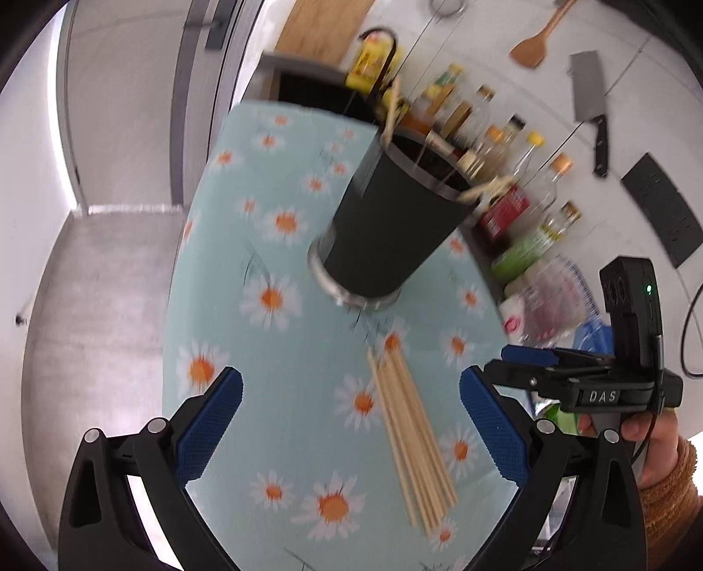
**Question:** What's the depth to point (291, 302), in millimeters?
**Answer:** The estimated depth of point (291, 302) from the camera is 265 millimeters.

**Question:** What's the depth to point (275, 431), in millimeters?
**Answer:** The estimated depth of point (275, 431) from the camera is 196 millimeters.

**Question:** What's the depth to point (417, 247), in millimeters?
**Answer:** The estimated depth of point (417, 247) from the camera is 227 millimeters.

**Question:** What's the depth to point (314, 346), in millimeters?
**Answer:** The estimated depth of point (314, 346) from the camera is 251 millimeters.

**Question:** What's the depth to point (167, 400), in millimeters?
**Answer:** The estimated depth of point (167, 400) from the camera is 176 millimeters.

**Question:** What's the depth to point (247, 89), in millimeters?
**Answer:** The estimated depth of point (247, 89) from the camera is 501 millimeters.

